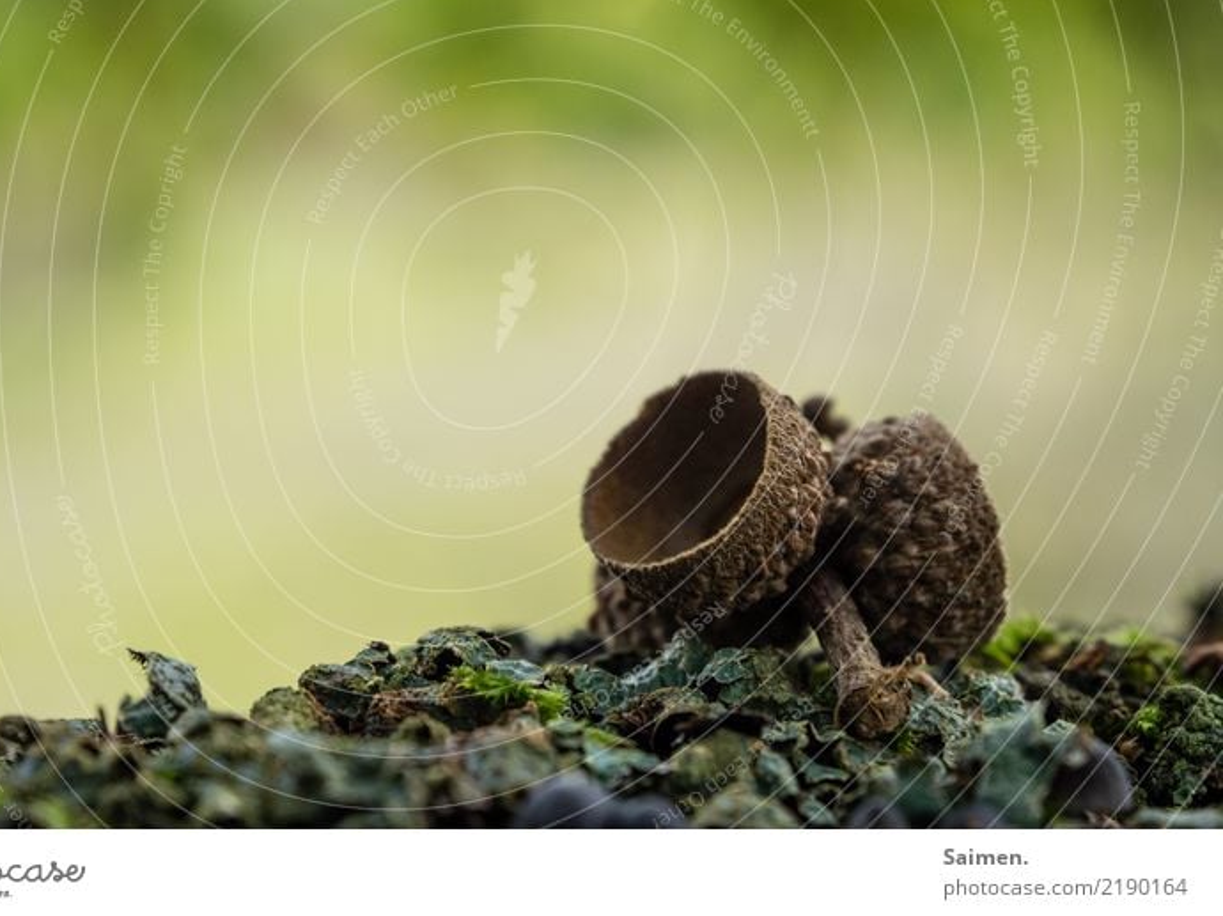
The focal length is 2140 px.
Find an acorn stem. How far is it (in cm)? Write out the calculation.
Position in the image: (855, 659)
Endpoints: (814, 573), (890, 734)
Span in pixels = sqrt((890 - 814)**2 + (734 - 573)**2) = 178 px
Real span ~ 1.1 cm
Depth = focal length * real span / span in pixels = 2140 * 1.1 / 178 = 13.2 cm
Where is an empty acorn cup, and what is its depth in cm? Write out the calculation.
Position in the image: (704, 504)
Endpoints: (608, 631), (782, 397)
Span in pixels = sqrt((782 - 608)**2 + (631 - 397)**2) = 292 px
Real span ~ 1.8 cm
Depth = focal length * real span / span in pixels = 2140 * 1.8 / 292 = 13.2 cm
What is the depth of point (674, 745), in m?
0.125
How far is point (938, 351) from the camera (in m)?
0.161
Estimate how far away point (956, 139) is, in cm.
16.0
